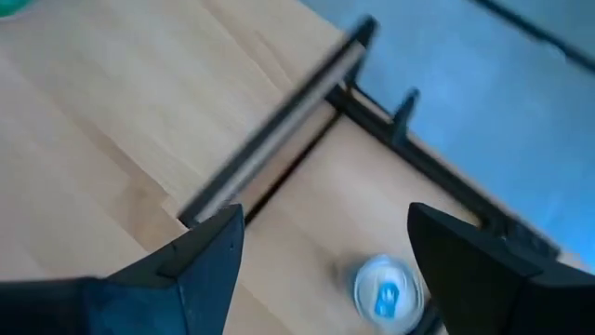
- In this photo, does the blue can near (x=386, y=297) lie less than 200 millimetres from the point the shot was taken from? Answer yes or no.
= no
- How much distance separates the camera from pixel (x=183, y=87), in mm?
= 405
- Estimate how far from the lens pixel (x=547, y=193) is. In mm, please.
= 1148
